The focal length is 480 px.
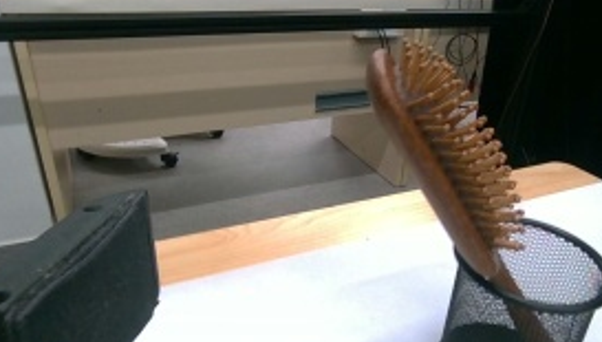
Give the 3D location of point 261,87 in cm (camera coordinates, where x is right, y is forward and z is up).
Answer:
(-11.9, 148.9, 25.8)

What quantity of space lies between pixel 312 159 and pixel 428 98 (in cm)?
184.4

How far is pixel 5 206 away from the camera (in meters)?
1.325

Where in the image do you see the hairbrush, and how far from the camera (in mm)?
(444, 148), 216 mm

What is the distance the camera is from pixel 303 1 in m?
1.364

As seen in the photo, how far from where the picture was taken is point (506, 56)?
140.8cm

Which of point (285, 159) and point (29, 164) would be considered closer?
point (29, 164)

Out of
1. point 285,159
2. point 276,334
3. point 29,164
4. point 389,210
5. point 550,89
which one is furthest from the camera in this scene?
point 285,159

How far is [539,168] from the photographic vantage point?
64.6 cm

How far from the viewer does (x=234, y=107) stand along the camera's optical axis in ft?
4.891

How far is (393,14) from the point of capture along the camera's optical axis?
117.6cm

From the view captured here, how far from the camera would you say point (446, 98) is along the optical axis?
0.710 ft

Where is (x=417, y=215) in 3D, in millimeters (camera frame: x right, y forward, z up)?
(132, 529, -49)

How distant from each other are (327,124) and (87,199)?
1.164 meters

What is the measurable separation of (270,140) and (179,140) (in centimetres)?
40.6

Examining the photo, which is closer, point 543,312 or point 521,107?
point 543,312

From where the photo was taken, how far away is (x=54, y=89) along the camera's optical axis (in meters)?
1.280

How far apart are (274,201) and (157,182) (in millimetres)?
466
